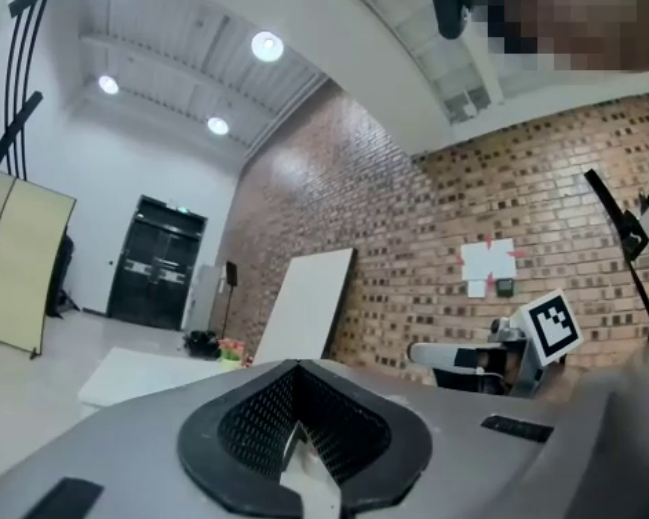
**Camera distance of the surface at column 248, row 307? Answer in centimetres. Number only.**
299.9

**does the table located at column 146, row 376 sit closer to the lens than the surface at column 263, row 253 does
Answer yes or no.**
yes

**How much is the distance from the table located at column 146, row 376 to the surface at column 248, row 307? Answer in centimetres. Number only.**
240.0

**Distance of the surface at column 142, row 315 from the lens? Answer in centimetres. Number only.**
395.5

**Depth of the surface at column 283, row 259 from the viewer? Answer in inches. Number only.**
104.3

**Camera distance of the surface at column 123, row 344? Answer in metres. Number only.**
2.352

